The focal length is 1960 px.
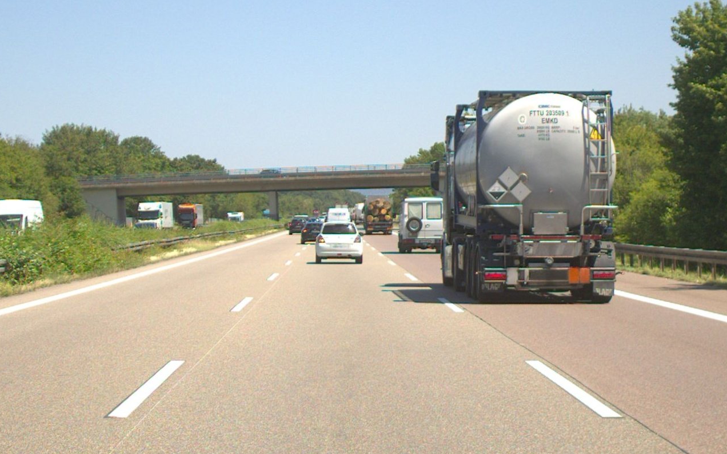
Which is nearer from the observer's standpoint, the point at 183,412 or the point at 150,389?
the point at 183,412

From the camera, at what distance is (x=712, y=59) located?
63305mm

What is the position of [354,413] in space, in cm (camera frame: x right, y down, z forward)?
(-7, 146, 1546)

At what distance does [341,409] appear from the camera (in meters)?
15.6

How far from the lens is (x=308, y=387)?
1771 centimetres

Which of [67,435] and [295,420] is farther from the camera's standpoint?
[295,420]

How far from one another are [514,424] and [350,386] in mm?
3365

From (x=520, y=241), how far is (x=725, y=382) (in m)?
16.8

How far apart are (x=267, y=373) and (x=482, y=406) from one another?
3.79 metres

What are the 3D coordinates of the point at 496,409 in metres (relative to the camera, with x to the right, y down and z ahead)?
(1.07, 1.45, 15.73)

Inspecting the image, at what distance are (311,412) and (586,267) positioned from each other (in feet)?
64.9

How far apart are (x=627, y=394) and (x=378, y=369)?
3.49 meters

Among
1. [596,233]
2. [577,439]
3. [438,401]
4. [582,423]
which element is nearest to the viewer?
[577,439]

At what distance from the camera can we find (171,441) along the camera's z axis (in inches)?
524

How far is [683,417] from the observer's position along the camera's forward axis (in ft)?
49.5

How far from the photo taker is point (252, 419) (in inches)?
583

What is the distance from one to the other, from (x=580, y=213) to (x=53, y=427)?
21428mm

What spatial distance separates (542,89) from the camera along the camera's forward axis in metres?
35.5

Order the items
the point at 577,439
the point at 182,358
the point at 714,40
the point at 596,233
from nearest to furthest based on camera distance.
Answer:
the point at 577,439, the point at 182,358, the point at 596,233, the point at 714,40

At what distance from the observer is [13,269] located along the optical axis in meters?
45.2

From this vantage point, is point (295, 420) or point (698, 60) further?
point (698, 60)

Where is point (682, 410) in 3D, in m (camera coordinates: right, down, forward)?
(2.54, 1.45, 15.60)

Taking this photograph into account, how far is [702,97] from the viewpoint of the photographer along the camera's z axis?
6386cm
